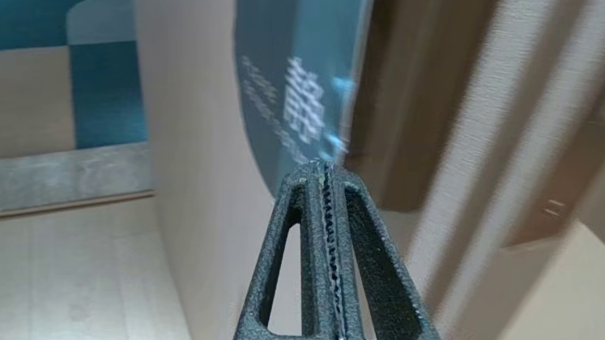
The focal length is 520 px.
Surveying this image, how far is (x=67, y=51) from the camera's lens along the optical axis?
1.92 meters

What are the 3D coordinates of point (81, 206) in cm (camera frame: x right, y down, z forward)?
(-58.2, 9.7, 133.0)

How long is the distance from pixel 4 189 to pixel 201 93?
1024 mm

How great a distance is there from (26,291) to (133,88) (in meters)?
0.84

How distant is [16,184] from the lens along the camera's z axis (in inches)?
53.27

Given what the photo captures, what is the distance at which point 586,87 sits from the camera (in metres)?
0.16

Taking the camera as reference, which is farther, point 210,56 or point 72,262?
point 72,262

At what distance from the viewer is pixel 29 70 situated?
5.894ft

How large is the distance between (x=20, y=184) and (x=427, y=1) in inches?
56.26

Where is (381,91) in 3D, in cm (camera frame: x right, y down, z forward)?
(2.9, -2.9, 20.2)

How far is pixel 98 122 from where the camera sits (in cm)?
160.4

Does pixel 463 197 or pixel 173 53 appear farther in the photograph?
pixel 173 53

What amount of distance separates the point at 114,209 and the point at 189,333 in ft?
1.42

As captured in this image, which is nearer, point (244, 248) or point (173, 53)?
point (244, 248)

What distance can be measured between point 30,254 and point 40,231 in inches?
2.95

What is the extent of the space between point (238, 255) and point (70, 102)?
4.442ft

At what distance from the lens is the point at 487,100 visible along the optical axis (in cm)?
17.7

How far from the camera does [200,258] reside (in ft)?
2.58

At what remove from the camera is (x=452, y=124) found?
0.628ft

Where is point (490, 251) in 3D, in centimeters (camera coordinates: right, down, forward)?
(7.3, 3.2, 20.7)

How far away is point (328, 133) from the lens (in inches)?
6.55

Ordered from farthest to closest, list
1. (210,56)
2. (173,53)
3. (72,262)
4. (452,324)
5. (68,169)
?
1. (68,169)
2. (72,262)
3. (173,53)
4. (210,56)
5. (452,324)

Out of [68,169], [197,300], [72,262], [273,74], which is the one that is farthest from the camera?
[68,169]
